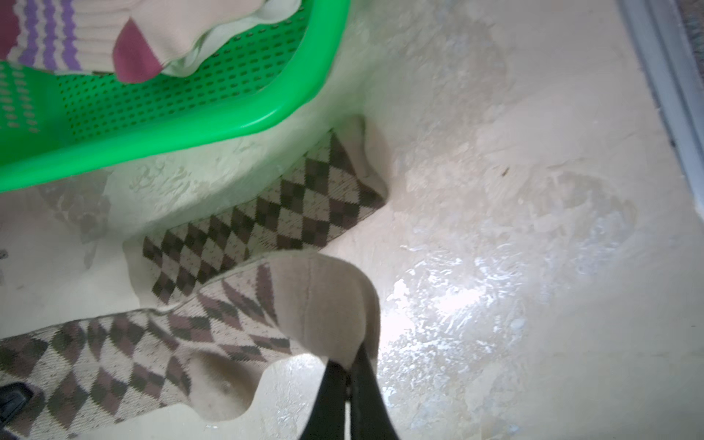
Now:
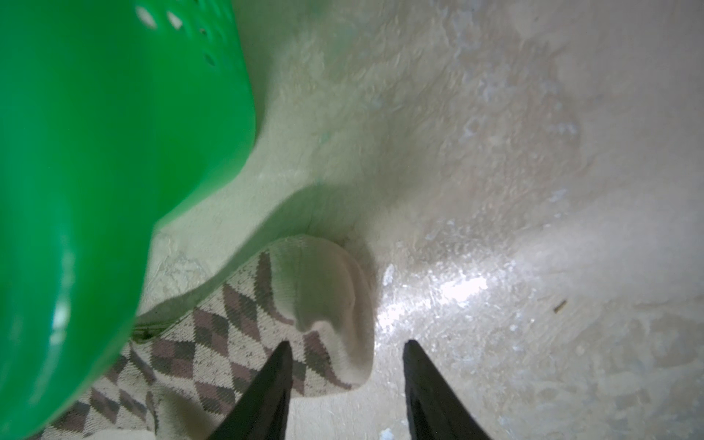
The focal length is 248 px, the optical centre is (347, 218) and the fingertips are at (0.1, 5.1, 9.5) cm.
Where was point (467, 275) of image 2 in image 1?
[450, 155]
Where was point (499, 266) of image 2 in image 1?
[468, 148]
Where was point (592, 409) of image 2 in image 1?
[532, 244]
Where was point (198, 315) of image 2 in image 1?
[284, 186]
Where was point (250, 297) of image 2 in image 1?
[325, 161]
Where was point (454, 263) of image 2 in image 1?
[441, 148]
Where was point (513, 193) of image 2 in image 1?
[473, 102]
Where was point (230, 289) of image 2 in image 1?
[311, 161]
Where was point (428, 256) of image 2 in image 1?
[427, 146]
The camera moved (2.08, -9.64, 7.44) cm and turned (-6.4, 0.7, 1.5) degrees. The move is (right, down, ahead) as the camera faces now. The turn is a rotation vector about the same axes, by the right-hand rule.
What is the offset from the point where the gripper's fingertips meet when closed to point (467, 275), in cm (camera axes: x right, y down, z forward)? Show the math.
In image 1: (450, 155)
Lens distortion: small
Without the rotation = (450, 155) rotated by (6.4, -0.7, -1.5) degrees = (448, 122)
Parallax in y = 122 − 275 = -153 px
Pixels from centre = 122 − 218 = -96 px
Depth = (focal length × move down − pixels from centre × move ahead) ÷ parallax = (248 × (-9.64) − (-96) × 7.44) ÷ (-153) = (-2390.72 − (-714.24)) ÷ (-153) = -1676.48 ÷ (-153) = 11.0 cm
Right of the camera = (x − centre x) × depth ÷ focal length = (467 − 347) × 11.0 ÷ 248 = 5.3 cm
Down from the camera = (y − centre y) × depth ÷ focal length = (275 − 218) × 11.0 ÷ 248 = 2.5 cm
Offset = (right, down, depth) − fingertips = (5.3, 2.5, 11.0) − (0.1, 5.1, 9.5) = (5.2, -2.6, 1.5) cm
Is that point where the fingertips would close? no
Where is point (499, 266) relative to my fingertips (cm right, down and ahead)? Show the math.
In image 1: (468, 148)
Lens distortion: small
Without the rotation = (468, 148) rotated by (6.4, -0.7, -1.5) degrees = (467, 114)
Parallax in y = 114 − 266 = -152 px
Pixels from centre = 114 − 218 = -104 px
Depth = (focal length × move down − pixels from centre × move ahead) ÷ parallax = (248 × (-9.64) − (-104) × 7.44) ÷ (-152) = (-2390.72 − (-773.76)) ÷ (-152) = -1616.96 ÷ (-152) = 10.6 cm
Right of the camera ≈ 6.5 cm
Down from the camera ≈ 1.9 cm
Offset = (right, down, depth) − fingertips = (6.5, 1.9, 10.6) − (0.1, 5.1, 9.5) = (6.4, -3.2, 1.1) cm
Is that point where the fingertips would close? no
